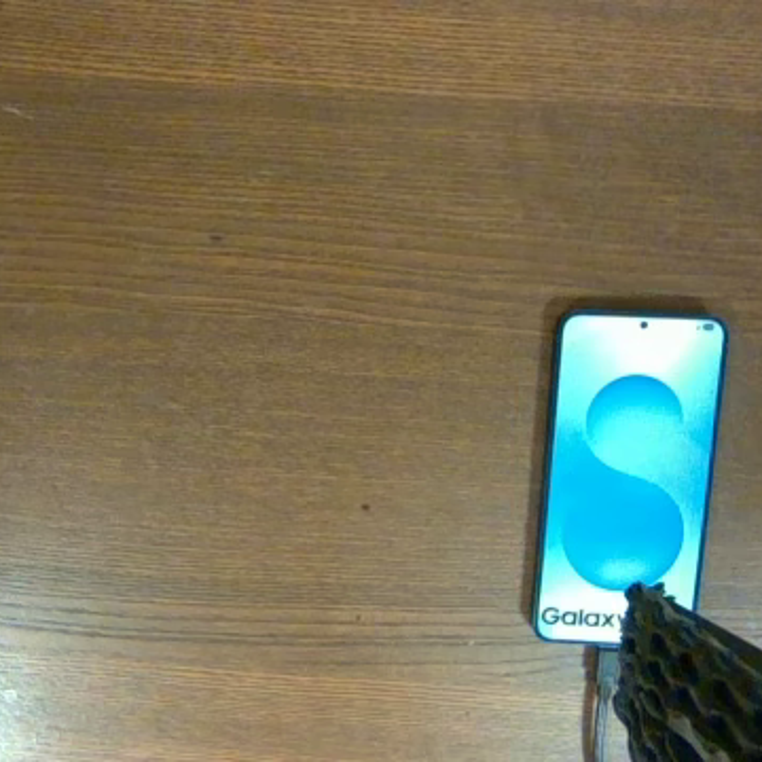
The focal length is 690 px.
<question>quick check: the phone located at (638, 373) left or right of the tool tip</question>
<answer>right</answer>
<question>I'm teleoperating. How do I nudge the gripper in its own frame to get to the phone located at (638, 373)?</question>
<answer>15.1 cm right, 6.2 cm down, 21.3 cm forward</answer>
